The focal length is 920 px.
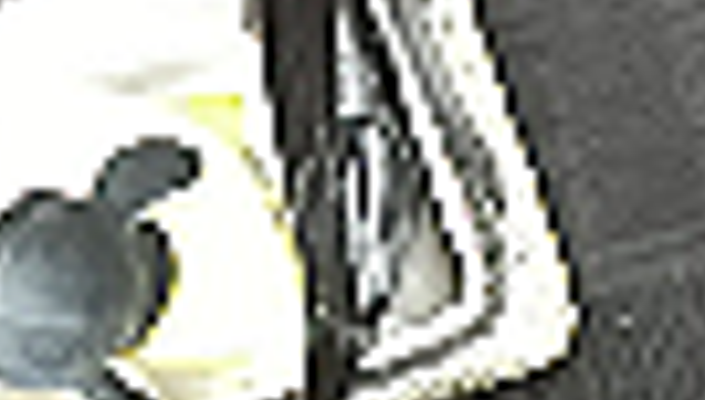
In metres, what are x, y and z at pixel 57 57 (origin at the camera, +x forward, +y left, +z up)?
(0.606, 0.187, 0.089)

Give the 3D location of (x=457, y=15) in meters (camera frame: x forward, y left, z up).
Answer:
(0.586, -0.066, 0.112)

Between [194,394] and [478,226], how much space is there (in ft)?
0.641

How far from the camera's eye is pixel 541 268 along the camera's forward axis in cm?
52.1

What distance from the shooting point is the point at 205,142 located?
557mm

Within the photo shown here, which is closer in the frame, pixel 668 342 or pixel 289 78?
pixel 289 78

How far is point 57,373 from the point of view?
1.458ft

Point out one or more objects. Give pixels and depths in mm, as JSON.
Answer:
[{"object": "dark cap", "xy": [57, 289], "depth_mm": 432}]

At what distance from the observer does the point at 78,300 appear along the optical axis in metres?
0.438

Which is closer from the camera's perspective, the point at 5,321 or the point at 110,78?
the point at 5,321

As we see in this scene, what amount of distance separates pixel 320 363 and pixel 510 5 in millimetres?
349

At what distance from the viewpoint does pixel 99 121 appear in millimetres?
588

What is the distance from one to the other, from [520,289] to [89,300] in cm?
21.5

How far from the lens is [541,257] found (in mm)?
532

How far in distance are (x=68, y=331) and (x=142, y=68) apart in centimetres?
25.1

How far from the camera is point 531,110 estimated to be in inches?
23.98

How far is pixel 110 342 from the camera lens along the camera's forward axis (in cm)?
45.5
